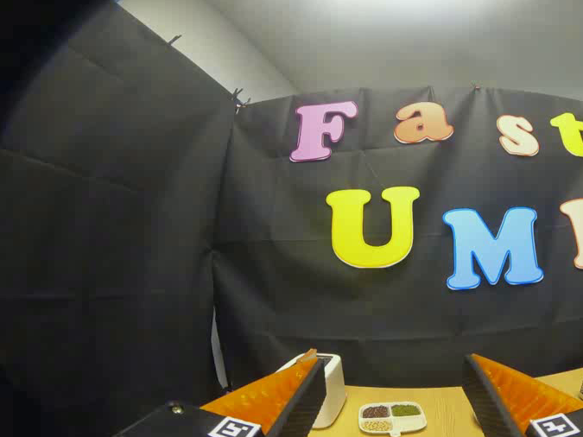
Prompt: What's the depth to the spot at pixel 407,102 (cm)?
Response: 101 cm

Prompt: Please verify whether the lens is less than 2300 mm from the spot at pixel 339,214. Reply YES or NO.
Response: YES

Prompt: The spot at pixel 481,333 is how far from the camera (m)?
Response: 0.63 m

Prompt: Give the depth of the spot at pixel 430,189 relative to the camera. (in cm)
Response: 84 cm

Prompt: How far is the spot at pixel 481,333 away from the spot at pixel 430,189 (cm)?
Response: 58 cm

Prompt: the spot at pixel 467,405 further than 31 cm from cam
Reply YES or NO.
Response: YES

